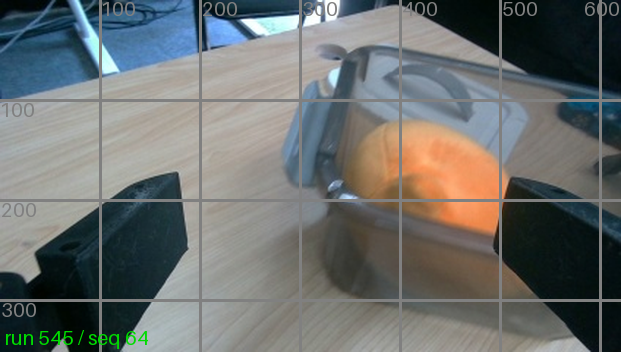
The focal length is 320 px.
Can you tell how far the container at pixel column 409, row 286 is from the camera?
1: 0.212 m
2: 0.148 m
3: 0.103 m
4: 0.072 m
1: 0.212 m
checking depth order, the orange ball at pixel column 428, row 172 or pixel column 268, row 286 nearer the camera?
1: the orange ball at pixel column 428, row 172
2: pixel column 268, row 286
1: the orange ball at pixel column 428, row 172
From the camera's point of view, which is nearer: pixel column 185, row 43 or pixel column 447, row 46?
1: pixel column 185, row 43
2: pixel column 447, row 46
2: pixel column 447, row 46
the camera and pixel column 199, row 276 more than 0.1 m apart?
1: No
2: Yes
2: Yes
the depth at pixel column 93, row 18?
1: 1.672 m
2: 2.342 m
1: 1.672 m
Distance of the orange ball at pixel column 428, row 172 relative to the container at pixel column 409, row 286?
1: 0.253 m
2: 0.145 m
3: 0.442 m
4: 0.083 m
4: 0.083 m
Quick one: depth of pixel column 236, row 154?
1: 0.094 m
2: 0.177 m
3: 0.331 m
3: 0.331 m
